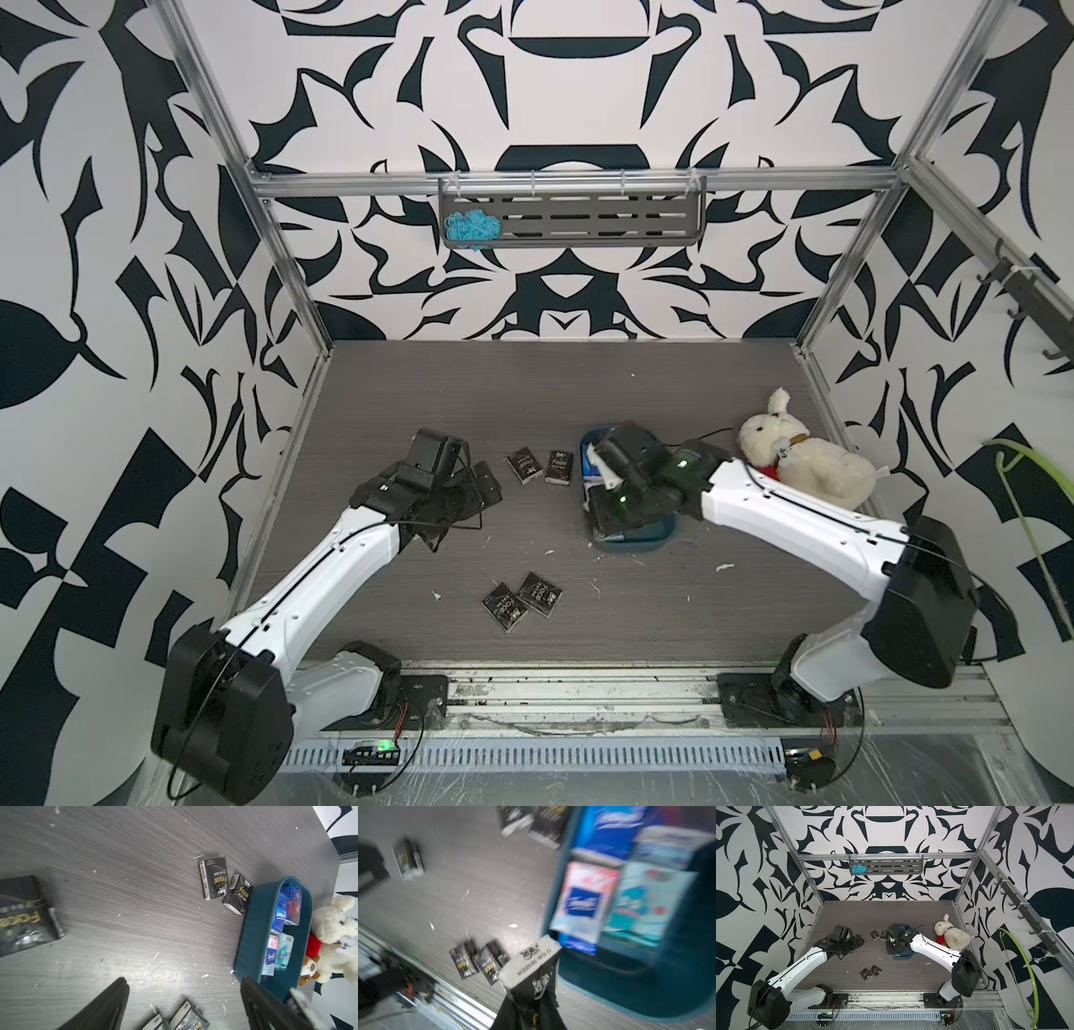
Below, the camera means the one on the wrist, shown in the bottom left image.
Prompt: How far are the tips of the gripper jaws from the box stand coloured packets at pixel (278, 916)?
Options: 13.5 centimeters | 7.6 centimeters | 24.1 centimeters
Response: 24.1 centimeters

